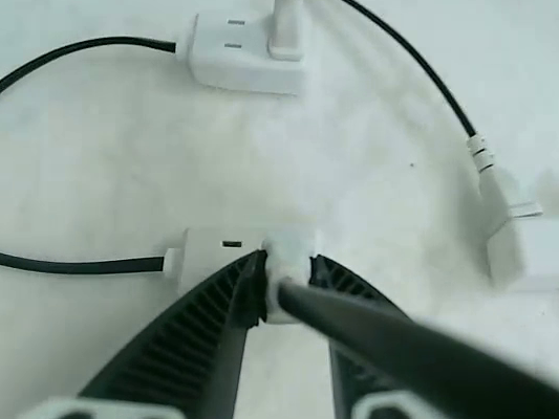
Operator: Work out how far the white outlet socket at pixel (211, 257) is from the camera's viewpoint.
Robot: 166 millimetres
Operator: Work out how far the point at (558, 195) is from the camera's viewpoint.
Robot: 193 millimetres
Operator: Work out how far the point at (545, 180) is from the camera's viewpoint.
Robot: 195 millimetres
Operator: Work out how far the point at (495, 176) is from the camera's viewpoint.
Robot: 179 millimetres
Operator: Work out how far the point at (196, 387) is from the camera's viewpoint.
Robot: 88 millimetres
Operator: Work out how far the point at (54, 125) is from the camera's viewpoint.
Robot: 203 millimetres
